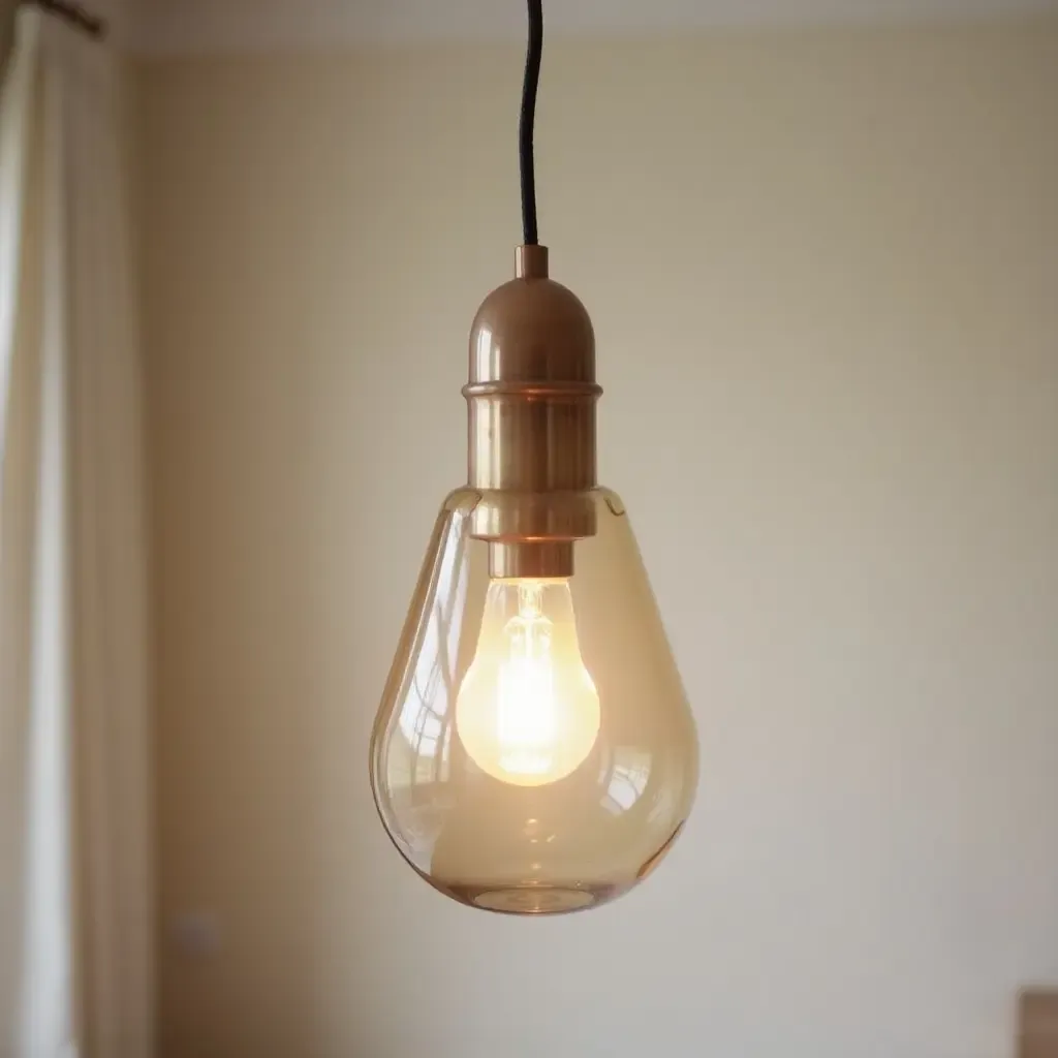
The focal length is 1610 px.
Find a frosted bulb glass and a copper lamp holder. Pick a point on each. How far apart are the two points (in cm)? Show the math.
Frosted bulb glass: at (528, 688), depth: about 65.2 cm
Copper lamp holder: at (533, 423), depth: about 65.7 cm
Offset in the image plane: about 10.8 cm
Depth offset = 65.7 - 65.2 = 0.5 cm
Distance = sqrt(offset in the image plane^2 + depth offset^2) = sqrt(10.8^2 + 0.5^2) = 10.8 cm
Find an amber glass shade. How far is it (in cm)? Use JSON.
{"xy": [532, 723], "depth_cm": 64.3}
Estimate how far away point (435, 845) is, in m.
0.647
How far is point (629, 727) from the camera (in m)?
0.653
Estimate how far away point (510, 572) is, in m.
0.656
